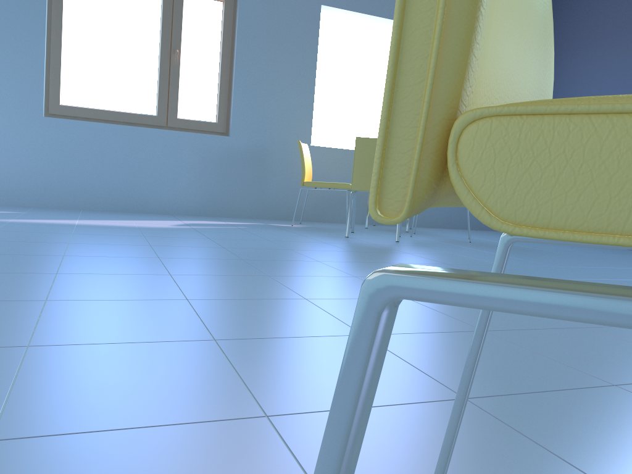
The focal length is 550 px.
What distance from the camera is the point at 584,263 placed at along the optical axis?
3328mm

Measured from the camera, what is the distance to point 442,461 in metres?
0.53

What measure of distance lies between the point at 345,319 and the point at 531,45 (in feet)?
3.60

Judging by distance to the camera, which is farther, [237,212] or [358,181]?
[237,212]

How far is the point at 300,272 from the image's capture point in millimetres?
2141

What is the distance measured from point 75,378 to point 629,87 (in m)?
5.23

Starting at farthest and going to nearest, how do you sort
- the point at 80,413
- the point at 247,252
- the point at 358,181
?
the point at 358,181 → the point at 247,252 → the point at 80,413

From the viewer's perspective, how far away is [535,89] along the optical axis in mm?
420

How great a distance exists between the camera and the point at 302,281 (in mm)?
1953

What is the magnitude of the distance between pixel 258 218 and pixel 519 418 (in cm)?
423

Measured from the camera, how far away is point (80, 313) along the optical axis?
1.29m

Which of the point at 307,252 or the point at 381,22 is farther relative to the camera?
the point at 381,22

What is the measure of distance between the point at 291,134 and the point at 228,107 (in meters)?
0.61

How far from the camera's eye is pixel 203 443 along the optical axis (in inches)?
27.8

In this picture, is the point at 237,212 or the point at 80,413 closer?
the point at 80,413

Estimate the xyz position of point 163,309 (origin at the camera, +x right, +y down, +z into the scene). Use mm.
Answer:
(-386, 184, 1388)

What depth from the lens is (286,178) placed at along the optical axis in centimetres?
503

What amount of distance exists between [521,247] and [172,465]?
385cm

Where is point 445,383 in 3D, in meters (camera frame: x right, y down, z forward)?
(0.24, 0.27, 1.00)

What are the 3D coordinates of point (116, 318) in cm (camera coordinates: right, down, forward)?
(-46, 19, 127)

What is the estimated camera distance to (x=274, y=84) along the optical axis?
4.90m

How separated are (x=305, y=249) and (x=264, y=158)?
85.7 inches

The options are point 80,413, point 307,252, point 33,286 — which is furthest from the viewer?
point 307,252
